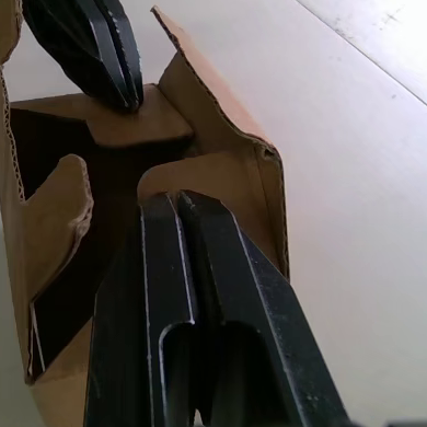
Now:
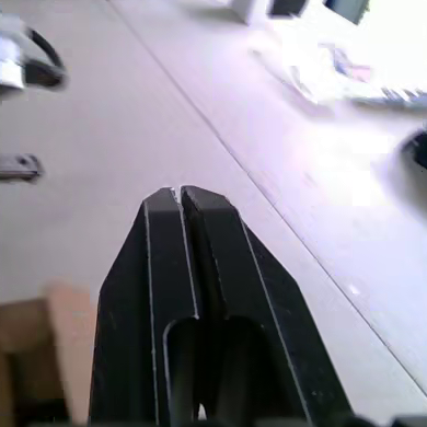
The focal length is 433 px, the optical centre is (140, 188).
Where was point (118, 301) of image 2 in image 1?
on the gripper
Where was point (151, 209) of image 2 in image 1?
on the gripper
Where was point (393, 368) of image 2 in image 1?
out of view
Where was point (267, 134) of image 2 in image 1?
out of view
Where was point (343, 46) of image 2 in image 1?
out of view
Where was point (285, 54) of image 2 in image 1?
out of view
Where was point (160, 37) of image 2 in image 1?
out of view
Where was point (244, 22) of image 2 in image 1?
out of view
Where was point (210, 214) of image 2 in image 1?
on the gripper
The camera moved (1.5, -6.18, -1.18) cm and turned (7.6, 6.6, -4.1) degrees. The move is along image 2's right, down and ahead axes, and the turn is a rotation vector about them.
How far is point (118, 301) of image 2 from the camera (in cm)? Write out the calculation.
In image 1: it moves with the camera, so can't triangulate
Estimated depth: about 6.4 cm
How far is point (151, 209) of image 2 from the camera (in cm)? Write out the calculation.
In image 1: it moves with the camera, so can't triangulate
Estimated depth: about 7.9 cm
